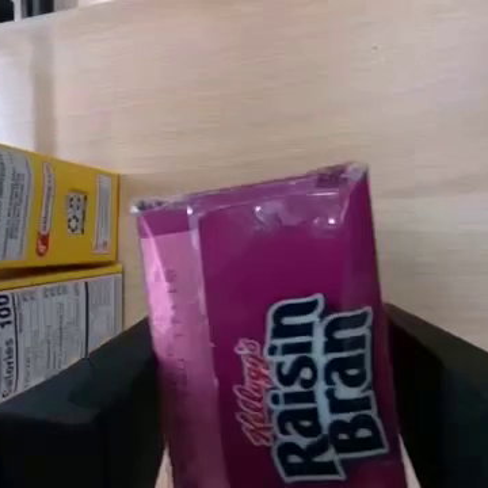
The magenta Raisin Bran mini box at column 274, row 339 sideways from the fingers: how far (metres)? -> Left 0.005 m.
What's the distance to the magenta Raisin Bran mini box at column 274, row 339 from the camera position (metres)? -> Around 0.070 m.
